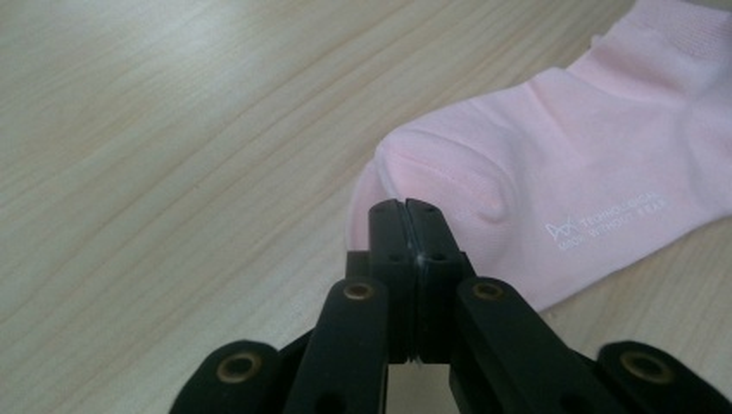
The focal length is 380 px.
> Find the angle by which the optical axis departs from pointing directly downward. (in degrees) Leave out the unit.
24
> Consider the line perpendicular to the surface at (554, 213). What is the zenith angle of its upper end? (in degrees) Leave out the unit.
6
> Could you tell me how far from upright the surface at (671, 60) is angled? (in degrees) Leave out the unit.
67
